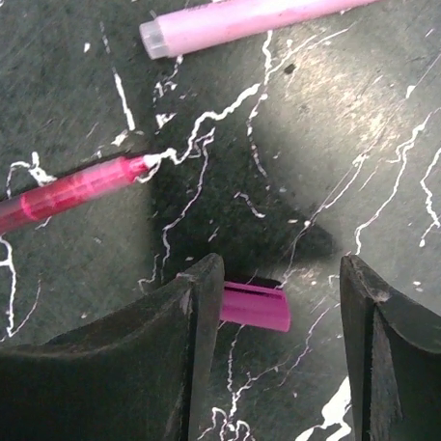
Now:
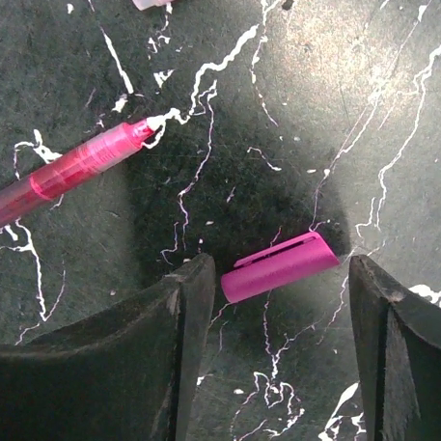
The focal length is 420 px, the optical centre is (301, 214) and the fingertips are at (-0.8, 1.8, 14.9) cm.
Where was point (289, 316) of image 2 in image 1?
[255, 356]
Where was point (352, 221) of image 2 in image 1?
[326, 272]
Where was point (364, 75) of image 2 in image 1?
[352, 140]
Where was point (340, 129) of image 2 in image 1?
[324, 186]
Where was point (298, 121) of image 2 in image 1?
[286, 174]
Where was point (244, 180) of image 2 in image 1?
[228, 223]
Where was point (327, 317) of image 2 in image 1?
[291, 361]
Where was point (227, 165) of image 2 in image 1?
[213, 207]
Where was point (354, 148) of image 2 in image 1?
[335, 204]
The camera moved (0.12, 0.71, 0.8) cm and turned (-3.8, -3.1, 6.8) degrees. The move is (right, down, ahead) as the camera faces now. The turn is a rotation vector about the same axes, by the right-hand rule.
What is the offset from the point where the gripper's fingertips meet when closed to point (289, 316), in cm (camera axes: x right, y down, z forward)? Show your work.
In image 1: (255, 356)
Lens distortion: small
Corrected for the turn = (255, 356) rotated by (3.8, 3.1, -6.8) degrees = (294, 328)
Disparity in y = 328 - 316 = 12 px
Pixels from centre = 328 - 214 = 114 px
Depth = (focal length · move down - pixels from centre · move ahead) / disparity = (420 · 0.71 - 114 · 0.8) / 12 = (298.2 - 91.2) / 12 = 207 / 12 = 17.2 cm
Right of the camera = (x - centre x) · depth / focal length = (289 - 301) · 17.2 / 420 = -0.5 cm
Down from the camera = (y - centre y) · depth / focal length = (316 - 214) · 17.2 / 420 = 4.2 cm
From the fingertips = (right, down, depth) - fingertips = (-0.5, 4.2, 17.2) - (-0.8, 1.8, 14.9) = (0.3, 2.4, 2.3) cm
Between the fingers? no
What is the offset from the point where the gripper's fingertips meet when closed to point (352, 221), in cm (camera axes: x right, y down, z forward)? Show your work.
In image 1: (326, 272)
Lens distortion: small
Corrected for the turn = (326, 272) rotated by (3.8, 3.1, -6.8) degrees = (354, 239)
Disparity in y = 239 - 221 = 18 px
Pixels from centre = 239 - 214 = 25 px
Depth = (focal length · move down - pixels from centre · move ahead) / disparity = (420 · 0.71 - 25 · 0.8) / 18 = (298.2 - 20) / 18 = 278.2 / 18 = 15.5 cm
Right of the camera = (x - centre x) · depth / focal length = (352 - 301) · 15.5 / 420 = 1.9 cm
Down from the camera = (y - centre y) · depth / focal length = (221 - 214) · 15.5 / 420 = 0.3 cm
From the fingertips = (right, down, depth) - fingertips = (1.9, 0.3, 15.5) - (-0.8, 1.8, 14.9) = (2.7, -1.5, 0.6) cm
Between the fingers? maybe
